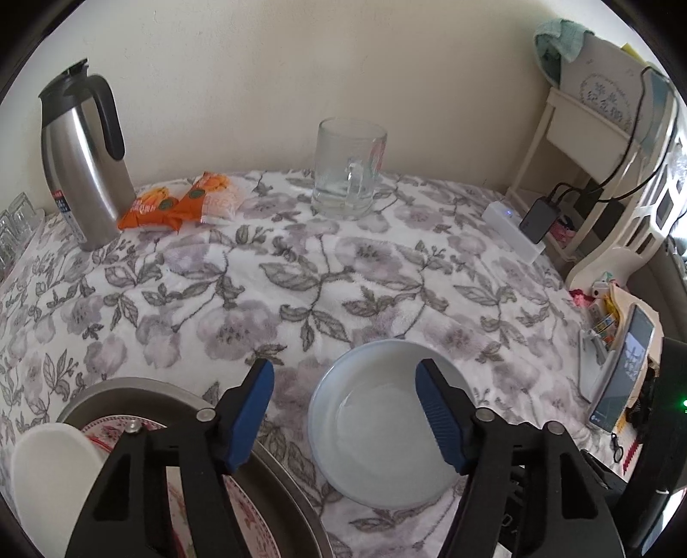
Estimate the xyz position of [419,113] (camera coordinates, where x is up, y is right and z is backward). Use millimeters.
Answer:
(318, 135, -366)

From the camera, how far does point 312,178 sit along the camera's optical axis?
14.97 inches

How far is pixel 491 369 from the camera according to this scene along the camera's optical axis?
8.88 inches

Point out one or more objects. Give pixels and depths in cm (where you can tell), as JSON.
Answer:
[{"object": "white dish", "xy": [47, 472]}, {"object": "glass mug", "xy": [348, 172]}, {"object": "stand", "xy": [590, 366]}, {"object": "white bowl", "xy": [387, 434], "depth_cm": 17.1}, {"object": "steel thermos", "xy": [82, 163]}, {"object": "white shelf", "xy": [588, 134]}]

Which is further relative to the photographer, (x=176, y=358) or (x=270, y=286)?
(x=270, y=286)

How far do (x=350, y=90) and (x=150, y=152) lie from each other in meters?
0.362

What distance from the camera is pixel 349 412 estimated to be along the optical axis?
0.174 meters

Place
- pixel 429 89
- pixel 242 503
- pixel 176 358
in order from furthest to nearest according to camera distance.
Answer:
pixel 429 89
pixel 176 358
pixel 242 503

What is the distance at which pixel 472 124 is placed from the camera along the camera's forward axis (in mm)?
381

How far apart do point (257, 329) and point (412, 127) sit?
16.48 inches

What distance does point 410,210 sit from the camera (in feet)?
1.179

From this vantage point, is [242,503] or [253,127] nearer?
[242,503]

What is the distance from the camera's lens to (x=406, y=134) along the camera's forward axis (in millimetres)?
398

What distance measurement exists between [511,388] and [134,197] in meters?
0.554

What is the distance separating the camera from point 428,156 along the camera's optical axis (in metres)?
0.437

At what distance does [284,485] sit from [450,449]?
0.091m

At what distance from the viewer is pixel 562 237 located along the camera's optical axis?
42.1 centimetres

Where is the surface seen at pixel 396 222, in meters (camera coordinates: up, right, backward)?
(0.098, 0.072, -0.338)
